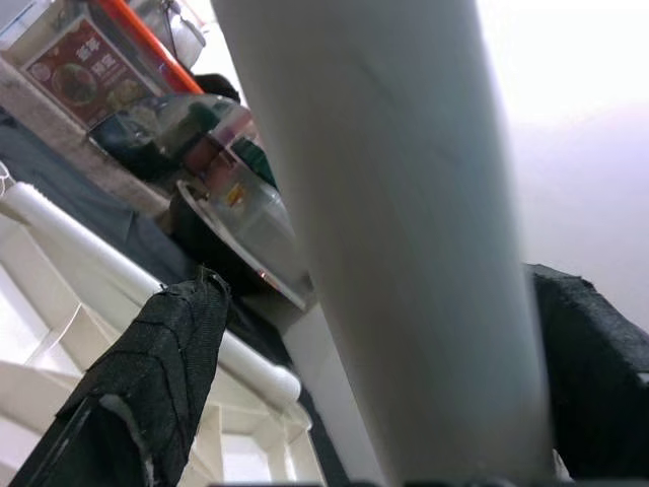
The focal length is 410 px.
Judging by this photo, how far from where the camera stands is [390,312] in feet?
0.223

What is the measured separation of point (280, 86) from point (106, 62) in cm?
106.7

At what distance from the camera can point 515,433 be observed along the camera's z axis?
0.072 metres

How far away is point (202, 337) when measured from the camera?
8.6cm

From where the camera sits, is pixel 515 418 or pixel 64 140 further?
pixel 64 140

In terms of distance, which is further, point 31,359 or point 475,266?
point 31,359

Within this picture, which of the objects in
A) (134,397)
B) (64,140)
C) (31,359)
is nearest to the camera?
(134,397)

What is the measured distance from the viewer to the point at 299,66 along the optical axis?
0.062m

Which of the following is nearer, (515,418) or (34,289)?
(515,418)

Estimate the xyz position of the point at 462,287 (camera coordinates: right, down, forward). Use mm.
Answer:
(21, 7, 65)

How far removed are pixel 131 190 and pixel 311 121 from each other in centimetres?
106.3

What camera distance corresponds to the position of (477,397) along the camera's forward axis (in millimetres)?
70

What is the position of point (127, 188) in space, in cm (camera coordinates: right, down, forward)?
(-48.5, -13.6, 100.2)

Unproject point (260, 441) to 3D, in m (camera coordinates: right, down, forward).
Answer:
(-0.079, 0.235, 0.489)

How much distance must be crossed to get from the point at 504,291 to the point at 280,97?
0.048 metres

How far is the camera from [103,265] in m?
0.421

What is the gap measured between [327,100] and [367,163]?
0.011 m

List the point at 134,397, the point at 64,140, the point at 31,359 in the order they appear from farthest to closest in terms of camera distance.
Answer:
1. the point at 64,140
2. the point at 31,359
3. the point at 134,397

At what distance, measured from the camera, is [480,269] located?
0.065 m

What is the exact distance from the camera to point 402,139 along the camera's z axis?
0.062 metres

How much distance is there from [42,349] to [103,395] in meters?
0.306

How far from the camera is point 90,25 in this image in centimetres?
89.9
